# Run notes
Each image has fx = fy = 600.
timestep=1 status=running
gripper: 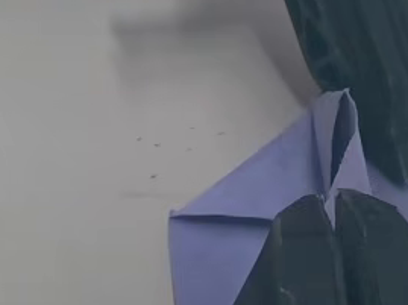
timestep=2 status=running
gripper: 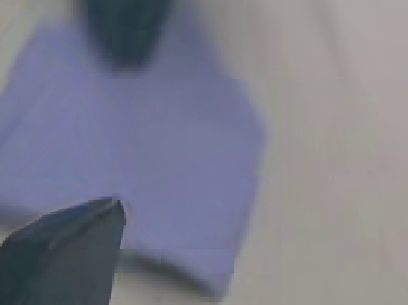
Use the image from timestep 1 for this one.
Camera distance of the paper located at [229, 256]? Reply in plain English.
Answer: Roughly 13.5 centimetres.
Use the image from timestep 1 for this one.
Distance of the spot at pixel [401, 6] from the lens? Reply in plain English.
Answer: Its depth is about 15.4 centimetres.
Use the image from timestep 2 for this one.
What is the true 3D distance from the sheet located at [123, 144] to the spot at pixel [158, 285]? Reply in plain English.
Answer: About 4.3 centimetres.
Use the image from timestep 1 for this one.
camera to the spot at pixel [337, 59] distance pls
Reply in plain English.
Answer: I'd estimate 15.1 centimetres.
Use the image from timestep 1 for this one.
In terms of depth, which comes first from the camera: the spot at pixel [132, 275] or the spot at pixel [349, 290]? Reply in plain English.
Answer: The spot at pixel [349, 290] is closer.
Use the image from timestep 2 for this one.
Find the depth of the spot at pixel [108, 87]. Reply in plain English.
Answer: Depth: 18.3 centimetres.
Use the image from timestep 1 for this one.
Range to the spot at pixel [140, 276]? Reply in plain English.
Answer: 13.2 centimetres.
